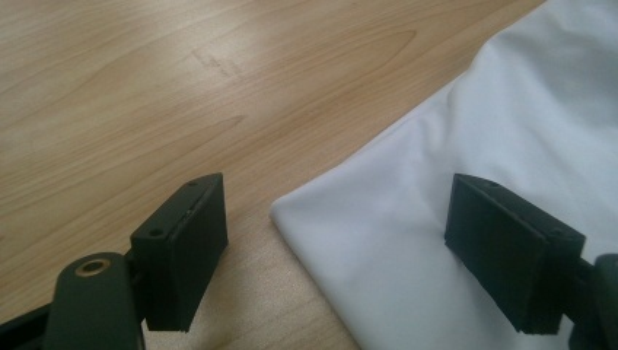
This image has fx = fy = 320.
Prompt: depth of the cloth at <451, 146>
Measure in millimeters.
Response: 112 mm.

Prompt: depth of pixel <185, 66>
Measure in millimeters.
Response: 147 mm.

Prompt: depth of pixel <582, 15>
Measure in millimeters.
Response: 156 mm.

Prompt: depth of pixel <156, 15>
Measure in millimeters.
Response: 166 mm.

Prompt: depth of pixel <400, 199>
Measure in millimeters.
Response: 97 mm.

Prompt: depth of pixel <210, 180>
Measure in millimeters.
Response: 87 mm.

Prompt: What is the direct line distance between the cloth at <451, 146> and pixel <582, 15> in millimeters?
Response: 118 mm.

